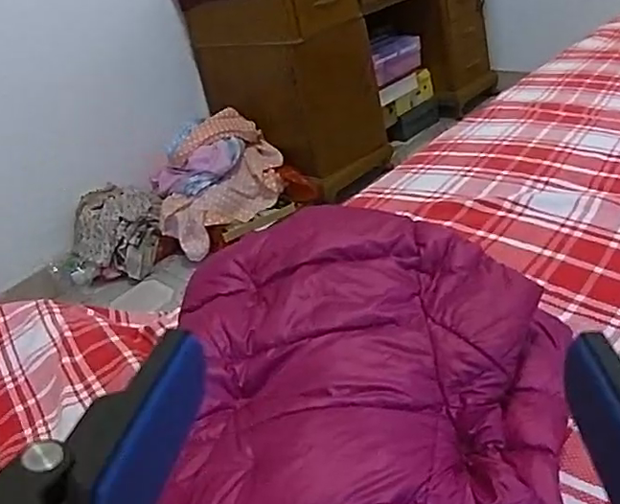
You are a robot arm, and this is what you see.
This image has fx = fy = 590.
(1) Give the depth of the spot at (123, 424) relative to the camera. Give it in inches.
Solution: 3.7 in
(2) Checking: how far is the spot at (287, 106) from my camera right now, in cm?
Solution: 184.0 cm
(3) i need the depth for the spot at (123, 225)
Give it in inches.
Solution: 71.6 in
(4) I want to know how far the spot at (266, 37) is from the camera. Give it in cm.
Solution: 174.1 cm
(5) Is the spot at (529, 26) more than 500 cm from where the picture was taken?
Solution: no
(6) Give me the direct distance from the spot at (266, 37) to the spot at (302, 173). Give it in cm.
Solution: 47.0 cm
